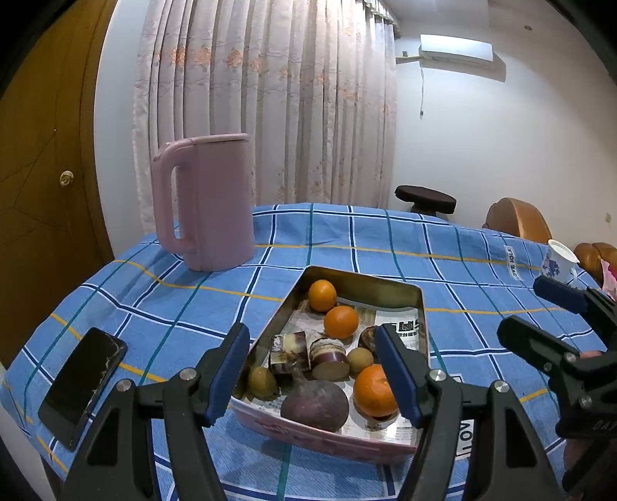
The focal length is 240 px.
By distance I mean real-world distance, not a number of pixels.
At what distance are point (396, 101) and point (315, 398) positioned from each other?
2820 millimetres

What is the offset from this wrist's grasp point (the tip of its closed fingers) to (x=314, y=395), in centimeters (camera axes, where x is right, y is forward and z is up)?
(0.3, 1.2, -5.3)

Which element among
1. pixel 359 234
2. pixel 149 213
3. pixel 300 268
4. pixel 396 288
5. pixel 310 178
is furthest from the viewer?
pixel 310 178

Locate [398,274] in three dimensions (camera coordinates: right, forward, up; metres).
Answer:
(0.145, 0.375, -0.014)

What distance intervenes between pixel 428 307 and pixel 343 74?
1.76m

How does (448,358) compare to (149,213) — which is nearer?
(448,358)

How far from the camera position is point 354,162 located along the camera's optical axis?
1.84 meters

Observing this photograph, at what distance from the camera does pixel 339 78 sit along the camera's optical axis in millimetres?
1278

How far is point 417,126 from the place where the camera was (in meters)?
2.09

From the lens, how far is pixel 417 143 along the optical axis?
219.1 cm

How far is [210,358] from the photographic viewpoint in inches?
3.24

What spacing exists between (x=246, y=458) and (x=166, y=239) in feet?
0.92

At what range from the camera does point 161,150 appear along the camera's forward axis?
0.23 m

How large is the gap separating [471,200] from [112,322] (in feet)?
9.36

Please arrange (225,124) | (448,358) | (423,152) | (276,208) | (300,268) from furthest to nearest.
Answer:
(423,152)
(225,124)
(276,208)
(300,268)
(448,358)

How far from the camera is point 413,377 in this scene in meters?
0.07

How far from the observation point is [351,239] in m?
0.45

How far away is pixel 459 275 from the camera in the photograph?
376 millimetres

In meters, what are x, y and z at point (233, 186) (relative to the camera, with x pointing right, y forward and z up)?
(-0.117, 0.330, 0.119)

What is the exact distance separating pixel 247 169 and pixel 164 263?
8.34 inches

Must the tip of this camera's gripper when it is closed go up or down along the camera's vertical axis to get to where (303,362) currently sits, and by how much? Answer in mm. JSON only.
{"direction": "down", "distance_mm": 37}

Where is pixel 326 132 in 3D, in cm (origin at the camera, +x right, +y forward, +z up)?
(10.2, 138.2, 87.5)

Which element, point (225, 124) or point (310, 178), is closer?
point (225, 124)

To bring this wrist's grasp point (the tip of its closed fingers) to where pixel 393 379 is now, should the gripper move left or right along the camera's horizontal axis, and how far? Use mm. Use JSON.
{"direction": "right", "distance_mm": 35}

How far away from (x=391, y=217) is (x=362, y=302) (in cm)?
23.2

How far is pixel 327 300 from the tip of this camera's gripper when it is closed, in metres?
0.15

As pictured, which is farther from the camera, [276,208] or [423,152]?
[423,152]
